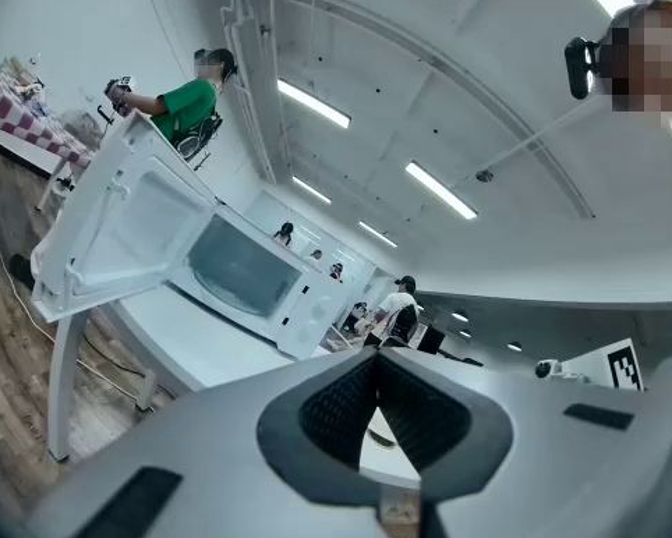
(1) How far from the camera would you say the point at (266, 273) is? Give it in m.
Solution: 0.764m.
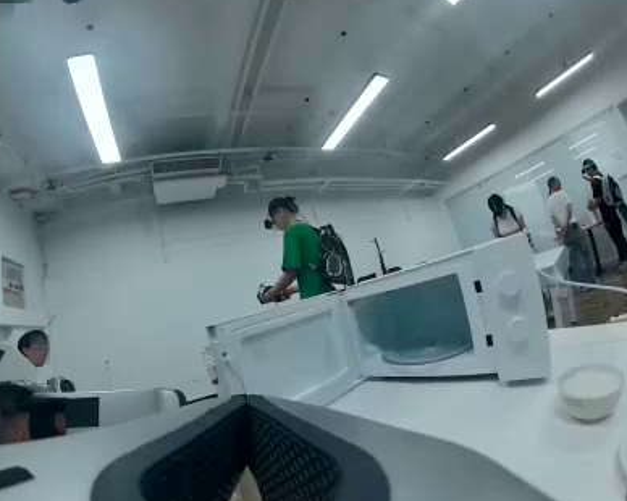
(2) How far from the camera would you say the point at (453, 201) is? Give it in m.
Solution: 5.789m.
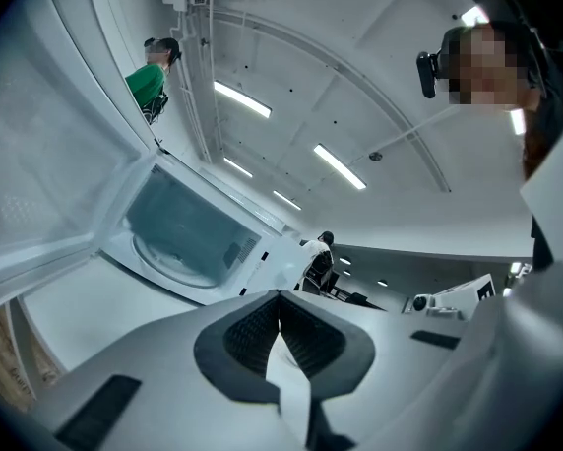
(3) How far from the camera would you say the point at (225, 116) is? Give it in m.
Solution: 3.485m.
